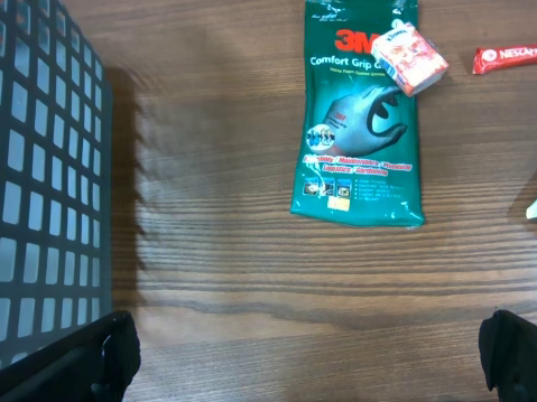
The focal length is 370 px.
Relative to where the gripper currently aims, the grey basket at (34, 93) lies 20.6 cm left and 2.7 cm up.
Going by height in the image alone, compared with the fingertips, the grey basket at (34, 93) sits higher.
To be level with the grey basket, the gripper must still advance 20.1 cm.
